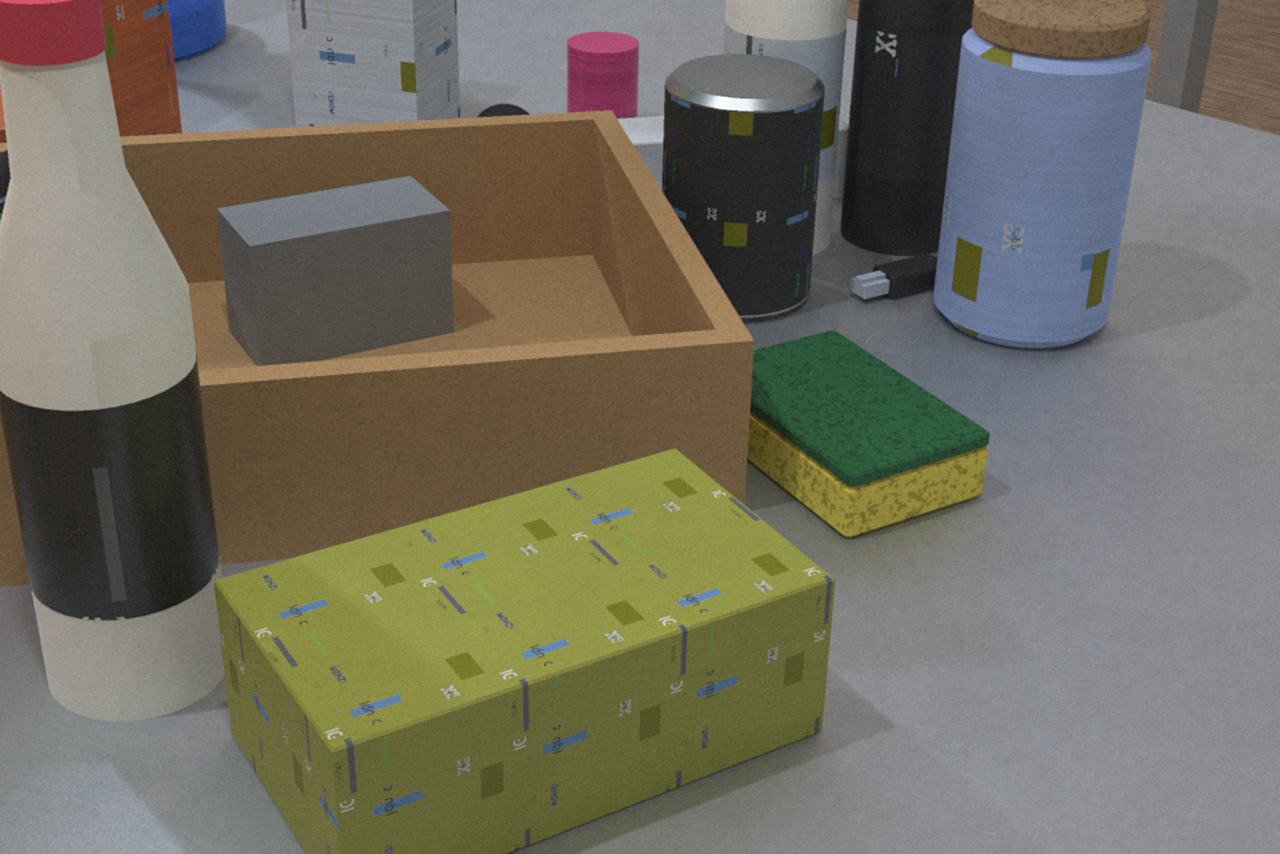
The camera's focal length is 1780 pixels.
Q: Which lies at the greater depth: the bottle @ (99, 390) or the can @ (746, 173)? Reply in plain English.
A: The can is further.
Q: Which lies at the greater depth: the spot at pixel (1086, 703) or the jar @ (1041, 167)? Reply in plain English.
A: The jar @ (1041, 167) is further.
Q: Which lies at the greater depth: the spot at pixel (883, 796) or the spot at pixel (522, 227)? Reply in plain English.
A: The spot at pixel (522, 227) is further.
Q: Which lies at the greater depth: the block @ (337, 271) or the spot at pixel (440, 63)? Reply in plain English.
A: The spot at pixel (440, 63) is further.
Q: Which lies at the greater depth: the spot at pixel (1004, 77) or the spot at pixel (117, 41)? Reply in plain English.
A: The spot at pixel (117, 41) is further.
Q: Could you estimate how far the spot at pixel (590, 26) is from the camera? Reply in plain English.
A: 1261 mm.
